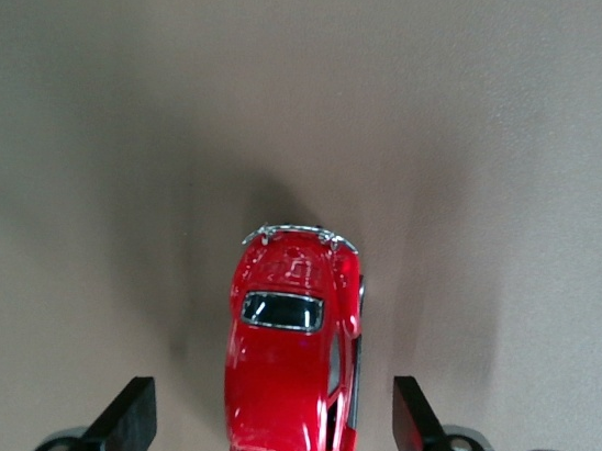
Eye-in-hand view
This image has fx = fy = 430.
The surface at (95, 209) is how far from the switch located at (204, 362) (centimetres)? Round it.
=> no switch in view
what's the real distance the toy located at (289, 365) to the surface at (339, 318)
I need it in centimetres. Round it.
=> 2
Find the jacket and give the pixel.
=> not found
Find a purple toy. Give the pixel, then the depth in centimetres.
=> not in this picture
